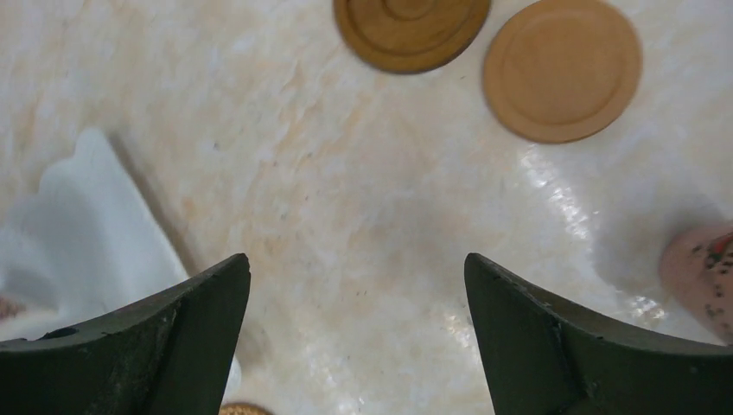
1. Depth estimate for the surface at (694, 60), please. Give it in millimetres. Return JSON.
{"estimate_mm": 216}
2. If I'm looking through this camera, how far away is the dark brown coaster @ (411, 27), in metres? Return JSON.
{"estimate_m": 0.254}
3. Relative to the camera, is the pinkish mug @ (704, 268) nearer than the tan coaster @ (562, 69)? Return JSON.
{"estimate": true}
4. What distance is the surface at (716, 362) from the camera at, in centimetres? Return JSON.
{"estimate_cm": 4.5}
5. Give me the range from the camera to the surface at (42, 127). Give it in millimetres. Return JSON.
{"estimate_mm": 354}
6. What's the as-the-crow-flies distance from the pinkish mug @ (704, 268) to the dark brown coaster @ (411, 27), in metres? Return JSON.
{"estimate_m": 0.212}
